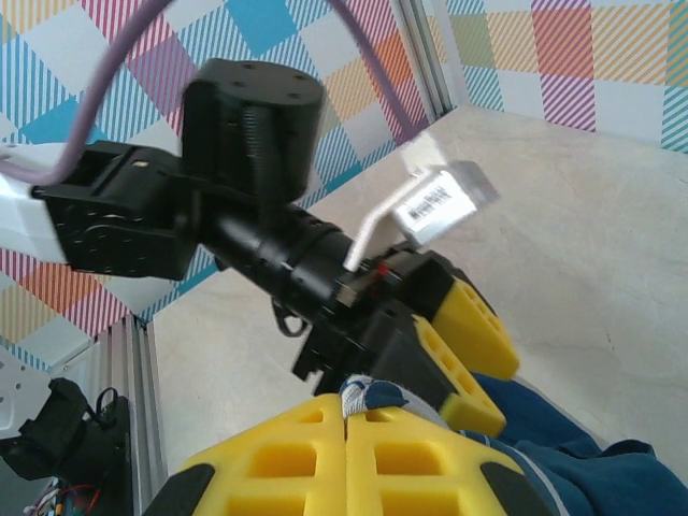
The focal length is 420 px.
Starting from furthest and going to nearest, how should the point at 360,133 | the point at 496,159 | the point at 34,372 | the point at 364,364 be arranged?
the point at 360,133 > the point at 496,159 > the point at 34,372 > the point at 364,364

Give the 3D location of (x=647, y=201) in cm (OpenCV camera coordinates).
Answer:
(34.1, -6.4, 46.1)

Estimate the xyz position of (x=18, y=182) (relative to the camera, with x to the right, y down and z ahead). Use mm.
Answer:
(-172, -42, 225)

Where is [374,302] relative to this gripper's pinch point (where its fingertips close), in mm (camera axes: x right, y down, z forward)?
(17, -13, 126)

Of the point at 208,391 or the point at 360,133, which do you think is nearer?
the point at 208,391

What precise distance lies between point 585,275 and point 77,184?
44.7cm

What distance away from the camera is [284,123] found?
19.8 centimetres

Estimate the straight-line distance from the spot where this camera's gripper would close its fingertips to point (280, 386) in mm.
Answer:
427

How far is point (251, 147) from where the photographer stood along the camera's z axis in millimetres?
203

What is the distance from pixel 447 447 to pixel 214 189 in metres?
0.190

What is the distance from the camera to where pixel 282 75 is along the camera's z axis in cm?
21.9

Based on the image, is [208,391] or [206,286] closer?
[208,391]

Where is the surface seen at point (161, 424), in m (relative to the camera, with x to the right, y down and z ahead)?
(-0.227, 0.211, 0.538)

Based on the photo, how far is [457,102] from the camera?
824 millimetres

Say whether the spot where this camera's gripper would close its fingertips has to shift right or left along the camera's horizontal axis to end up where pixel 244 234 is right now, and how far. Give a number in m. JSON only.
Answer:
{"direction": "left", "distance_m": 0.055}

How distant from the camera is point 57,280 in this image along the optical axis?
0.697 metres

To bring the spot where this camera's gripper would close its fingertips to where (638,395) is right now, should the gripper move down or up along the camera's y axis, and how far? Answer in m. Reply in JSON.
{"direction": "down", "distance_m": 0.073}

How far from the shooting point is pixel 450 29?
0.711 m

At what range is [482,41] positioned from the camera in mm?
667

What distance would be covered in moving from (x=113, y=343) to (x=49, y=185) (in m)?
0.580

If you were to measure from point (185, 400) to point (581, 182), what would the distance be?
57.7 cm

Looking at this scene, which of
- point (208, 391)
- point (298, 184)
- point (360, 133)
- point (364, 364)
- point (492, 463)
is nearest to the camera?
point (492, 463)

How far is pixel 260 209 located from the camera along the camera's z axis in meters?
0.223

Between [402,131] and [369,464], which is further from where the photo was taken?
[402,131]

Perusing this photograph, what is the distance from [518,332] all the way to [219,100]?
1.160 feet

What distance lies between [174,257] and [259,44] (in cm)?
56.1

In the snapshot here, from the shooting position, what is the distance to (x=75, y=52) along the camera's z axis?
57.9 cm
